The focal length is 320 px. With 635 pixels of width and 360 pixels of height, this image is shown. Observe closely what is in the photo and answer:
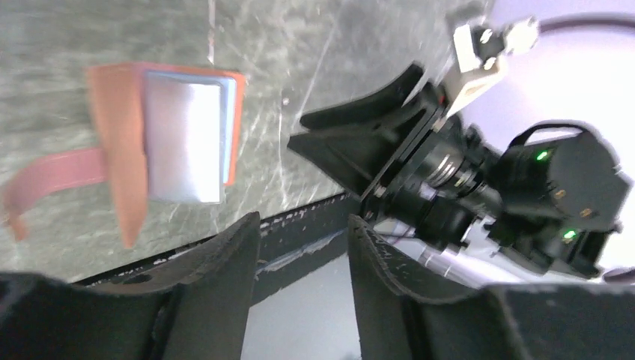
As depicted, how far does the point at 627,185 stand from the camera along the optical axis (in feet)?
0.685

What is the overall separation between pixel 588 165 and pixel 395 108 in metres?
0.145

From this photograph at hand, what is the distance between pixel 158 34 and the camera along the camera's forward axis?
225 mm

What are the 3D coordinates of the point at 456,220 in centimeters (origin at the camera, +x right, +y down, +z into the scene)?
(12.3, 3.4, 28.5)

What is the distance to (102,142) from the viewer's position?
0.738 feet

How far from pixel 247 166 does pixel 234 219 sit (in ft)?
0.197

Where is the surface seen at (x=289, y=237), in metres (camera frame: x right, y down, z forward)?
(-0.036, 0.072, 0.423)

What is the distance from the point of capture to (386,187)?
26.6 centimetres

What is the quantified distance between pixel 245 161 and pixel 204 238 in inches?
3.43

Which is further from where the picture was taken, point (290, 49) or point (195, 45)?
point (290, 49)

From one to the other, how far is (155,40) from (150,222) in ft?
0.478

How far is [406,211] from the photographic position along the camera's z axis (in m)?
0.301

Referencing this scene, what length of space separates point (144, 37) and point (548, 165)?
0.925 feet

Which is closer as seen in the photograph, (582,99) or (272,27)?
(272,27)

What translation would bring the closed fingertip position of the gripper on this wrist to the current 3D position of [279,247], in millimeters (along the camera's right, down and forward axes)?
(-41, 66, 265)

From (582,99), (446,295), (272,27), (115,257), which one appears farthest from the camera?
(582,99)

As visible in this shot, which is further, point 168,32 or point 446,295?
point 168,32

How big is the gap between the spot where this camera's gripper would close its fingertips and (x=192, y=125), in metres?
0.152

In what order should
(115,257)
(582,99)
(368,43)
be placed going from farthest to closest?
(582,99) → (368,43) → (115,257)

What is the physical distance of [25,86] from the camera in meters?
0.186

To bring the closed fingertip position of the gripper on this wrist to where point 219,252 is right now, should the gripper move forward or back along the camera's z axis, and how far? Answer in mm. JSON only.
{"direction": "back", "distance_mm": 54}

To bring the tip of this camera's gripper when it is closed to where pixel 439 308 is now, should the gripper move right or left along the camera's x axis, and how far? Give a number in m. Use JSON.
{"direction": "right", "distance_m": 0.022}

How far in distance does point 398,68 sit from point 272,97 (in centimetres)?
22.9

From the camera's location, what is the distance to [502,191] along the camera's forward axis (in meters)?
0.246

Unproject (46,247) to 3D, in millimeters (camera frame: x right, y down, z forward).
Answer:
(-190, 46, 225)

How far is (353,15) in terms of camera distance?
0.355 m

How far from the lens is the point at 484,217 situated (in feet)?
0.973
